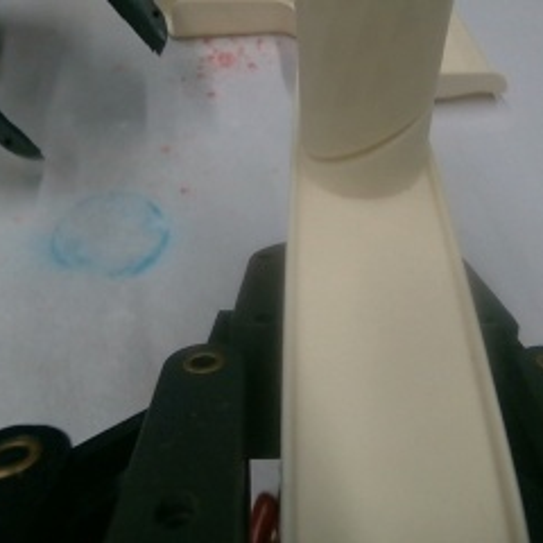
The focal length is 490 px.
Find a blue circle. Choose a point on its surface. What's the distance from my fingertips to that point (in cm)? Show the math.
Where the fingertips would meet: at (352, 309), depth: about 11.2 cm
Blue circle: at (109, 238), depth: about 20.0 cm
Ahead = object depth - fingertip depth = 20.0 - 11.2 = 8.8 cm
Right of the fingertips: about -9.2 cm
Down from the fingertips: about -2.2 cm
Distance = sqrt(ahead^2 + right^2 + down^2) = sqrt(8.8^2 + (-9.2)^2 + (-2.2)^2) = 12.9 cm
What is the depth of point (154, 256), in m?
0.196
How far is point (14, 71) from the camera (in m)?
0.263
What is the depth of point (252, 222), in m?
0.206
